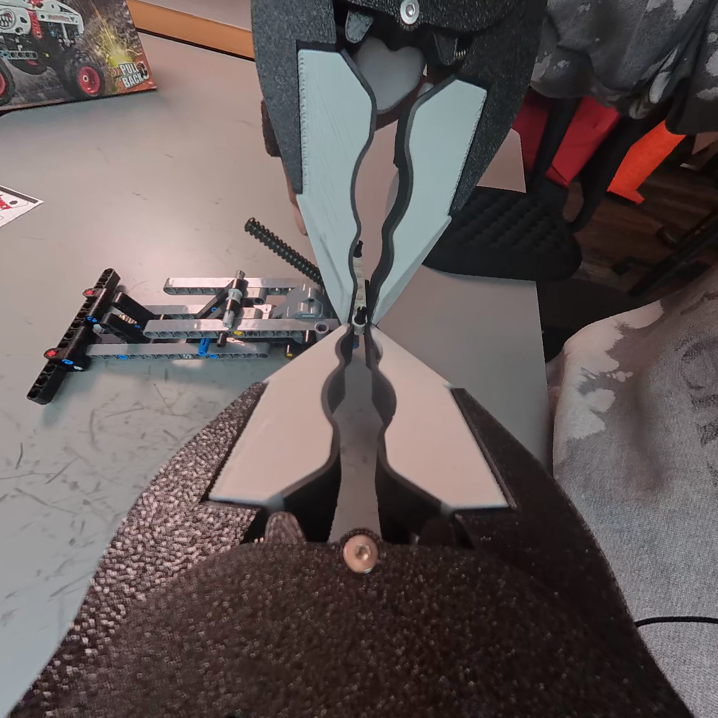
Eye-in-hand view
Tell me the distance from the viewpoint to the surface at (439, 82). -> 112 mm
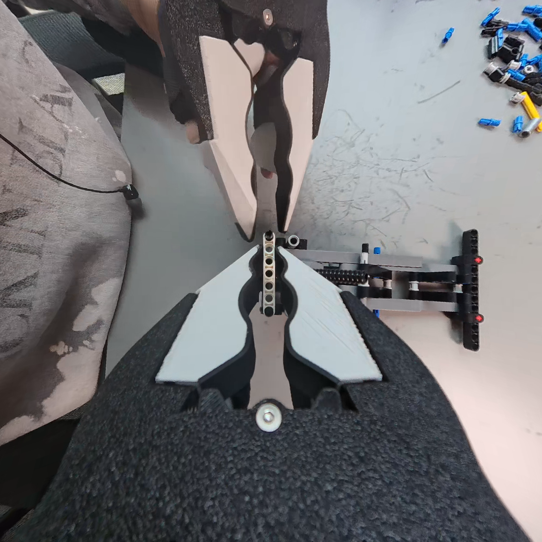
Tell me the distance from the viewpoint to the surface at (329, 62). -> 140 mm
